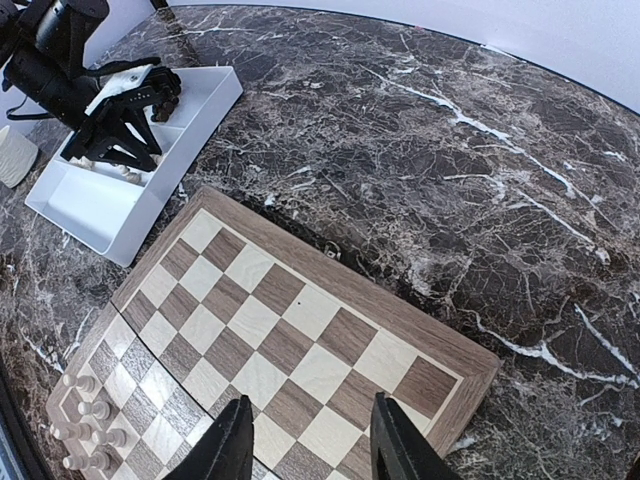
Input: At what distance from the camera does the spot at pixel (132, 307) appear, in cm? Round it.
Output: 27 centimetres
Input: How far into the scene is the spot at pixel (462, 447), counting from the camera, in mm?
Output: 188 millimetres
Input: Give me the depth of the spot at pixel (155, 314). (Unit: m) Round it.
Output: 0.26 metres
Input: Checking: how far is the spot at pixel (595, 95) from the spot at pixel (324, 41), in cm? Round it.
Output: 36 centimetres
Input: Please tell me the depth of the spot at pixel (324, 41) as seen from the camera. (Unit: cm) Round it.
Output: 42 centimetres
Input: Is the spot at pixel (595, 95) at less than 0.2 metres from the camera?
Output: nope
